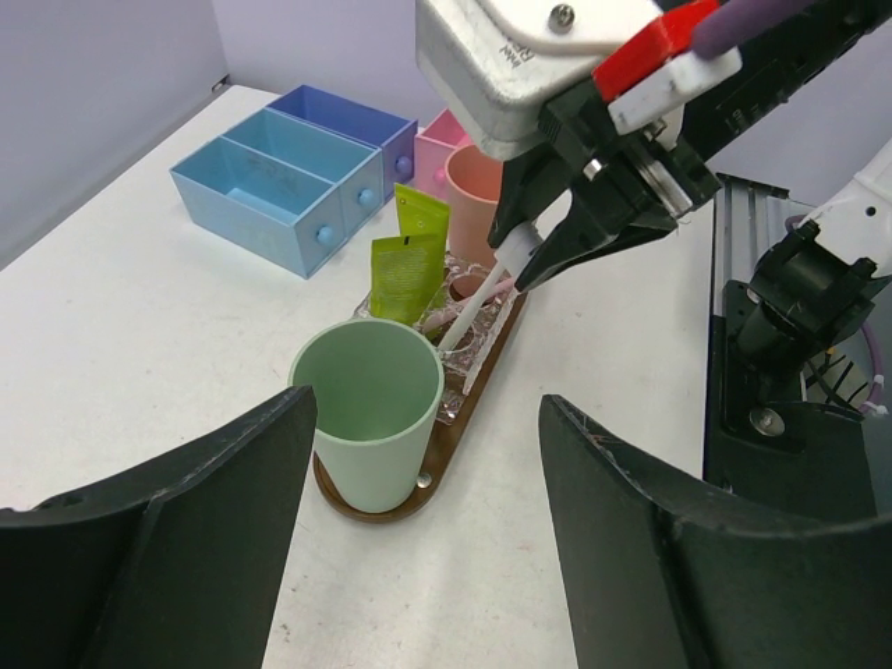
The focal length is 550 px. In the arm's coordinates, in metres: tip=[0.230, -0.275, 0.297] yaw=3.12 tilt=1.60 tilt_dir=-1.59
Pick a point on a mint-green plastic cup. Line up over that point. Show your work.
Mint-green plastic cup: pixel (372, 372)
Where the gripper would land: (415, 645)
Offset right in the picture ≈ -0.035 m
Offset up in the picture ≈ 0.139 m
Picture right, in the arm's axes = (cos(yaw), sin(yaw)) = (cos(3.12), sin(3.12)) = (-1.000, 0.022)
Picture up, in the arm's axes = (-sin(yaw), cos(yaw)) = (-0.022, -1.000)
Move = offset right · picture right + offset up · picture up = -0.035 · (-1.000, 0.022) + 0.139 · (-0.022, -1.000) = (0.032, -0.140) m
Target = tip + move = (0.230, -0.275) + (0.032, -0.140) = (0.262, -0.415) m
Length of the move = √(0.032² + (-0.140)²) = 0.144 m
Lined up to begin with (within 0.02 m)? 0.144 ≥ 0.02, so no
